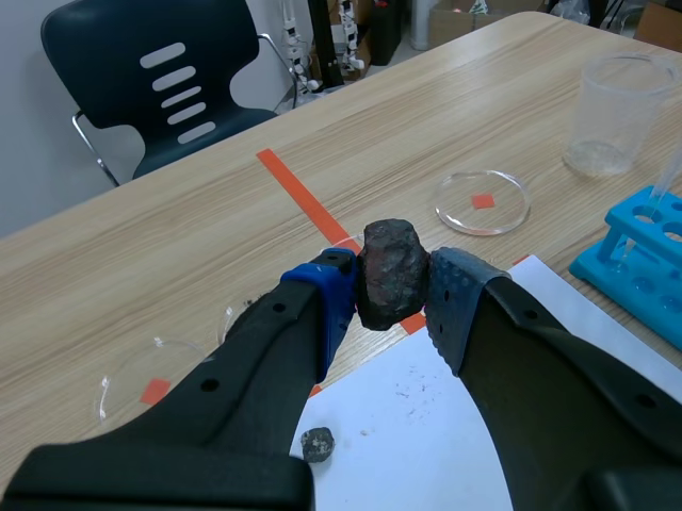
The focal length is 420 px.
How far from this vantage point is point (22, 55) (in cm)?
110.5

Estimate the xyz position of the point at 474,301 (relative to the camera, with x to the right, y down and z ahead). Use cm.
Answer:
(3.6, 1.1, 11.4)

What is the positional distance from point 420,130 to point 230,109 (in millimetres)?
771

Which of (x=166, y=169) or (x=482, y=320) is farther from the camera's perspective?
(x=166, y=169)

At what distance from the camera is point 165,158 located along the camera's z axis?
3.443 ft

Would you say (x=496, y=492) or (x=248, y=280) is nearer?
(x=496, y=492)

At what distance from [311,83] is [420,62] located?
1.38 metres

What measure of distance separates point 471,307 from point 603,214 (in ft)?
1.13

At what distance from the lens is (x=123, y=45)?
2.884ft

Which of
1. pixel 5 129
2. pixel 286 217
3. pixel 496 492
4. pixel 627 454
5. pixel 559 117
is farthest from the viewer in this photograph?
pixel 5 129

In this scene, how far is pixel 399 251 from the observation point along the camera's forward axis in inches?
5.50

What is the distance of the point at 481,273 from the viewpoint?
0.388 feet

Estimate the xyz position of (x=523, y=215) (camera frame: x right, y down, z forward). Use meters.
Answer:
(0.170, -0.046, 0.397)

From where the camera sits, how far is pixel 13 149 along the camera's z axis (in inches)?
47.16

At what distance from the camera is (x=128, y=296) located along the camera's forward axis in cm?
39.8

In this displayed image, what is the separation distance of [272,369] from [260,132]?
0.51 meters

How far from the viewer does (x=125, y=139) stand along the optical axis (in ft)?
4.40

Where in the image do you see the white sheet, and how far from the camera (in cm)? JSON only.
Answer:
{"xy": [425, 427], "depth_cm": 28.5}
